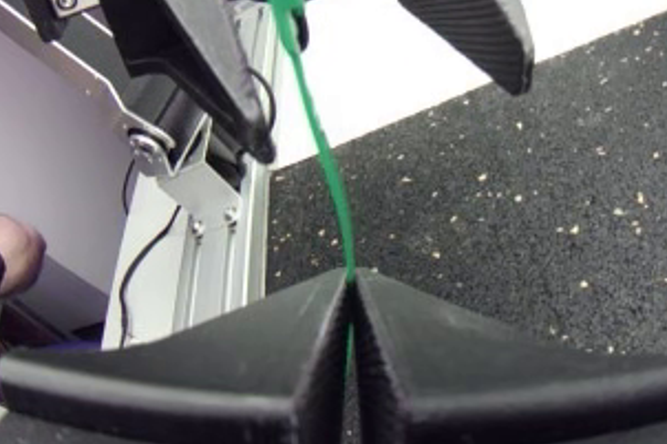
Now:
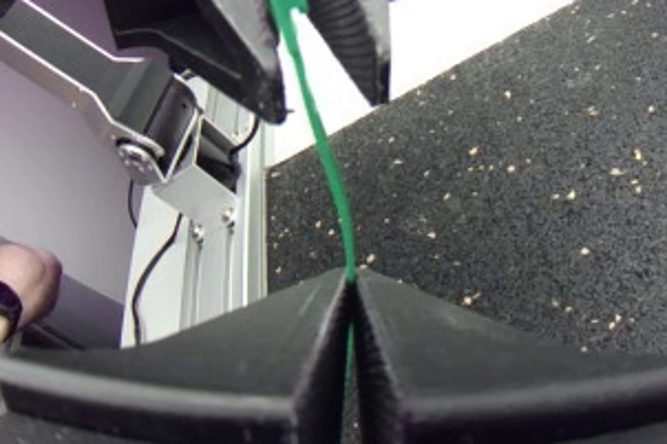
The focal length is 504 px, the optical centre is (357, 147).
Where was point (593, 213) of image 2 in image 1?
[594, 249]
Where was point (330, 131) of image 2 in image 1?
[336, 143]
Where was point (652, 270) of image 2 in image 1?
[646, 308]
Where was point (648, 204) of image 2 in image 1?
[646, 245]
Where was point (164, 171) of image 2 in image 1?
[173, 164]
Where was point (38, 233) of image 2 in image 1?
[24, 208]
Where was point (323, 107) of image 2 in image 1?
[332, 116]
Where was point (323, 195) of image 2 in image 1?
[327, 204]
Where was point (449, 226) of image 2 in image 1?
[454, 248]
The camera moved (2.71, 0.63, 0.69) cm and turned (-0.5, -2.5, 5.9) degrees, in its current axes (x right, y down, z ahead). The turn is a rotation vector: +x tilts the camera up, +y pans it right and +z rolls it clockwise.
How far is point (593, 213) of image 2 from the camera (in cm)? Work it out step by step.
In image 1: (594, 249)
Lens distortion: too large to triangulate
Estimated depth ≈ 27.7 cm
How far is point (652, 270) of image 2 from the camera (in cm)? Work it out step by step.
In image 1: (646, 308)
Lens distortion: too large to triangulate
Estimated depth ≈ 23.5 cm
